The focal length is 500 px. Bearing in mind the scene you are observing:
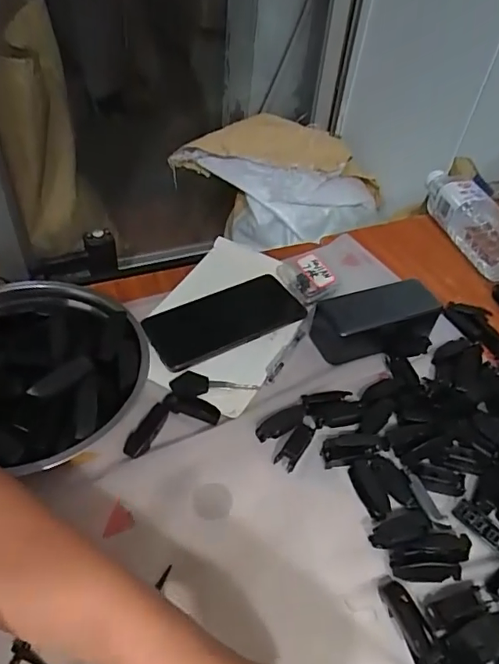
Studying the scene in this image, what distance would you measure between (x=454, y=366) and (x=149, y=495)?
31.8cm

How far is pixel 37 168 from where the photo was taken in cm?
119.9

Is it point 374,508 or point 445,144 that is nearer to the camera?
point 374,508

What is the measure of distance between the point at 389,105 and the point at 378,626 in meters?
1.284

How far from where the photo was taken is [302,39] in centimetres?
115.1

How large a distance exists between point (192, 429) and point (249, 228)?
84.9 cm

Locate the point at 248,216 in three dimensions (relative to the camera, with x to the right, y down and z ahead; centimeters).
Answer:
(-0.3, -28.1, 120.9)

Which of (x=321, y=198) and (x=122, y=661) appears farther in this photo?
(x=321, y=198)

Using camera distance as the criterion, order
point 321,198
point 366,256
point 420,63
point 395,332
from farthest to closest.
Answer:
point 420,63 > point 321,198 > point 366,256 > point 395,332

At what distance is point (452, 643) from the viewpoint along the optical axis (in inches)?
12.94

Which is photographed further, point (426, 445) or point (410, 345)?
point (410, 345)

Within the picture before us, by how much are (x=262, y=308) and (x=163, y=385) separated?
139mm

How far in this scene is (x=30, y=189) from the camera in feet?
3.997

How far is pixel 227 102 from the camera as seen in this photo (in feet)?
4.896

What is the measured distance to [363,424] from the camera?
1.494 ft

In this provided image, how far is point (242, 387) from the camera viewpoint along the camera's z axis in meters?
0.476

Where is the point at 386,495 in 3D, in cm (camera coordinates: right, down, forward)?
(11.6, 13.8, 41.8)

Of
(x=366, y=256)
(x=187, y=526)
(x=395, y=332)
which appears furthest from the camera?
(x=366, y=256)

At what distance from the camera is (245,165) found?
1132mm

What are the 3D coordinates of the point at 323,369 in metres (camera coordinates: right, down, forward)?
(0.074, 0.038, 0.499)

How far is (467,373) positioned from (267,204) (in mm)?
749

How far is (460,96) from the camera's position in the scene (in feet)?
4.284

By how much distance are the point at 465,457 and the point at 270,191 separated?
0.819 m
